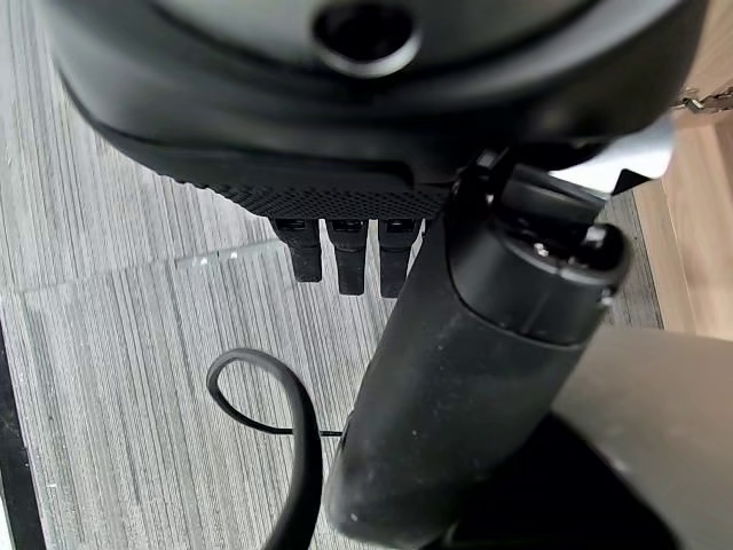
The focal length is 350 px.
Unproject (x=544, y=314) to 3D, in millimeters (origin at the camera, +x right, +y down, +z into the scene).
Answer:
(30, 5, 64)

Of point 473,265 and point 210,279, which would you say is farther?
point 210,279

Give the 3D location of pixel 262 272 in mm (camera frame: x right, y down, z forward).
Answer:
(-225, -29, 640)

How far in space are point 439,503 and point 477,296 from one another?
64mm

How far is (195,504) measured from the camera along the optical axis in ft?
2.010

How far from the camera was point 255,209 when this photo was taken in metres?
0.084

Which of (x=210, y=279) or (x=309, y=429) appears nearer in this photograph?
(x=309, y=429)

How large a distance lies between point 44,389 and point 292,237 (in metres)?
0.813

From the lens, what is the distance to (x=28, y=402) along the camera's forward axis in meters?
0.628

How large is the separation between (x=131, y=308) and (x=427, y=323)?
74.3cm

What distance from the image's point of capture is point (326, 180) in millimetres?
66

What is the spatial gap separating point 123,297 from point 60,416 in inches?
9.62

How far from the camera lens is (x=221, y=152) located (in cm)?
5.8

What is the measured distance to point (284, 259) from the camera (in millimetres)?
639

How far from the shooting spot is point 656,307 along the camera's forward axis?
0.571 meters

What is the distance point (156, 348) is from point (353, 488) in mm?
676

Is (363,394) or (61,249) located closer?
(363,394)

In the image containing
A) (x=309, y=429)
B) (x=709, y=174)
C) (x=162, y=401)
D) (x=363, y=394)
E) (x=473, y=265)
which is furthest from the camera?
(x=162, y=401)

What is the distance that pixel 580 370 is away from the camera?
3.86 inches

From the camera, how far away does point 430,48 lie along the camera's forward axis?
45mm

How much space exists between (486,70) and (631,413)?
0.270 feet

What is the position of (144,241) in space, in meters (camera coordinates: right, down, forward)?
(-0.452, -0.087, 0.653)

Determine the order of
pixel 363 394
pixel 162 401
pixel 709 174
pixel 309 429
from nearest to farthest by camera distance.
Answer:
pixel 363 394 → pixel 309 429 → pixel 709 174 → pixel 162 401
